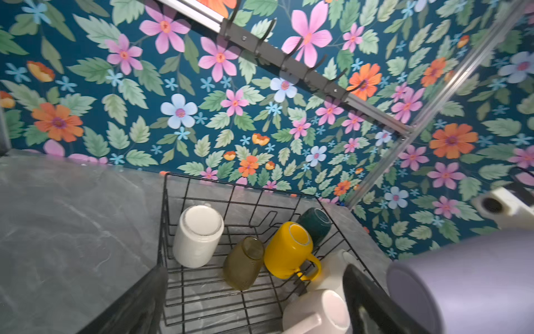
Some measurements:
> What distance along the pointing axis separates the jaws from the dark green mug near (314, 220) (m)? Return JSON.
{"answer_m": 0.293}
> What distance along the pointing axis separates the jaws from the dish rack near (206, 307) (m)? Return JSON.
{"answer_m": 0.131}
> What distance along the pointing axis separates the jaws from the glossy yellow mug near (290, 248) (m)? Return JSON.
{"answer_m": 0.206}
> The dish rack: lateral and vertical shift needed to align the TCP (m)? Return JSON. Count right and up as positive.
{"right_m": -0.092, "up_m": -0.273}
